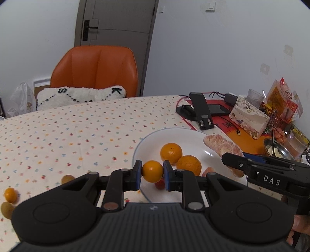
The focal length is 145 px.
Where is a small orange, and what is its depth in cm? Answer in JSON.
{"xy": [152, 171], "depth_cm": 13.6}
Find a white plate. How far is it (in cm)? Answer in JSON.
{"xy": [186, 136], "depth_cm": 29.8}
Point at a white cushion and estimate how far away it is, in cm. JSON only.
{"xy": [79, 96], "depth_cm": 59.4}
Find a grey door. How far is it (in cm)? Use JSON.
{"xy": [116, 39], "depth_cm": 131.7}
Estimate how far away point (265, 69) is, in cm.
57.5
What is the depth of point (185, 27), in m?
1.014
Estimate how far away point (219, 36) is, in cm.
78.3
